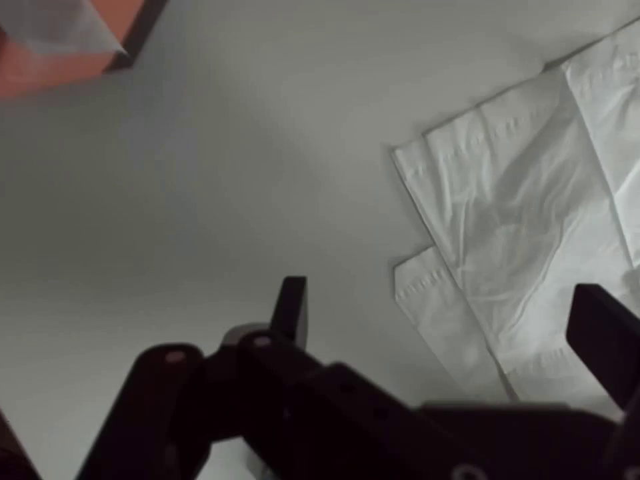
Input: How far away does the white table at (293,147) sit from the point where this was shot? (Unit: millimetres) Roughly is fine. Digits only.
Output: 297
Input: Find the depth of the spot at pixel (99,207). (Unit: millimetres) Roughly is fine. Digits only.
Output: 325
Input: Estimate depth: the box at (47,75). (Unit: millimetres) Roughly is fine. Digits only.
Output: 213
Input: I wonder if the spot at pixel (99,217) is further away from the camera than the spot at pixel (403,109).
Output: yes
Input: Tell which is farther away: the spot at pixel (121,307) or the spot at pixel (593,159).
Output: spot at pixel (121,307)
Input: Where along the depth axis is the spot at pixel (221,334), counting from the camera? (Unit: millimetres) Roughly is fine. Digits only.
Output: 360
Input: How far is the spot at pixel (207,211) from where the picture was taken? (Unit: millimetres) Roughly is fine. Digits only.
Output: 319
